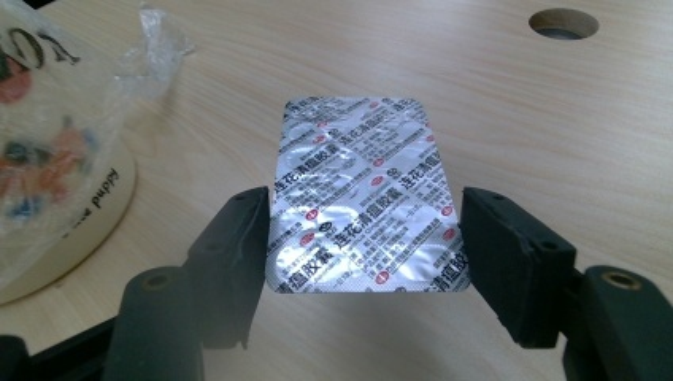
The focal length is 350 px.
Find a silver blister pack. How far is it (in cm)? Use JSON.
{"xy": [365, 234], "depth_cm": 8.7}
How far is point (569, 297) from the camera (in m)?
0.065
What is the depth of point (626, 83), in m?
0.227
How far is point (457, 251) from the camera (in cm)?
9.0
